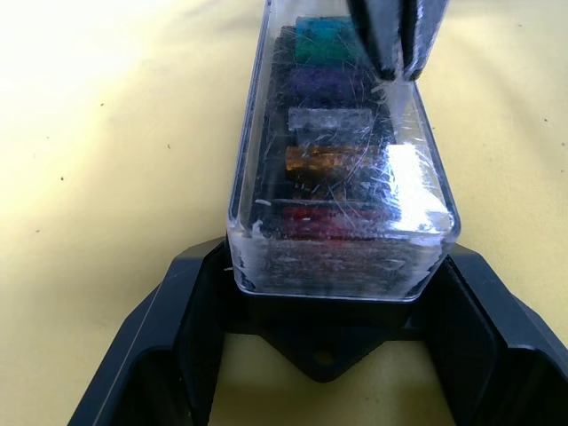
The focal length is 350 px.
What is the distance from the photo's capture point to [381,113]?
7.7cm

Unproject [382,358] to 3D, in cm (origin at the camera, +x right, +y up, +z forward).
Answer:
(2.3, -3.3, 8.0)

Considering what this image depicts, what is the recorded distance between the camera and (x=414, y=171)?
0.067m

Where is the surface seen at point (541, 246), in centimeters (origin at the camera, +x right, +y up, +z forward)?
(7.3, -1.0, 9.8)

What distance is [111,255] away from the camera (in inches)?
4.06

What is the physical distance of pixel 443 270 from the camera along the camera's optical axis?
0.073m

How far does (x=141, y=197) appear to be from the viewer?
116 millimetres

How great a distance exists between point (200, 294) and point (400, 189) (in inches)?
1.69

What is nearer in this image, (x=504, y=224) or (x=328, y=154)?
(x=328, y=154)

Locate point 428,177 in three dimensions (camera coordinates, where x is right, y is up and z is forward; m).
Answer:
(0.027, 0.006, 0.066)

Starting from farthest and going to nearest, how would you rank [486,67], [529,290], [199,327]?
1. [486,67]
2. [529,290]
3. [199,327]

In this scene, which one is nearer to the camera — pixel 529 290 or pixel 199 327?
pixel 199 327

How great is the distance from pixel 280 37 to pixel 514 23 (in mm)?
133

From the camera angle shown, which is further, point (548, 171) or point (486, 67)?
point (486, 67)

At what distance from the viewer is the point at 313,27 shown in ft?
0.330

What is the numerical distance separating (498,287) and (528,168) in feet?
0.228

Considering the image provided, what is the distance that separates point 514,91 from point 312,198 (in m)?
0.121

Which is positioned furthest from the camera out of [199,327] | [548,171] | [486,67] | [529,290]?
[486,67]

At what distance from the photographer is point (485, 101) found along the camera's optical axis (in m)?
0.135

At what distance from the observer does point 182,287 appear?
67 mm

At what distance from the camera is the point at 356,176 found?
0.067 m

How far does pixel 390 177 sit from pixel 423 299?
1.26 inches

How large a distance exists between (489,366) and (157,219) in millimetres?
93
